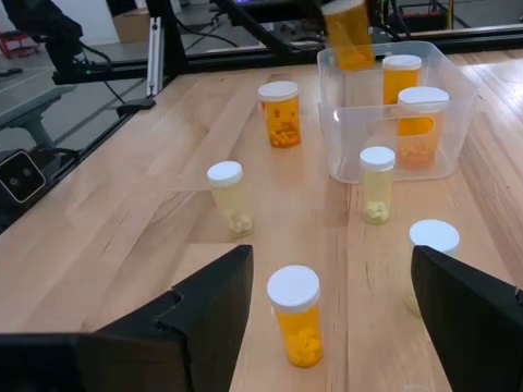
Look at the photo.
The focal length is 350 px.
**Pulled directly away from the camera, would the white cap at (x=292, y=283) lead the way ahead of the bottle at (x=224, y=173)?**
No

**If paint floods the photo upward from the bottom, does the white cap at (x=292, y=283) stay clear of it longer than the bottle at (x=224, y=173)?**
No

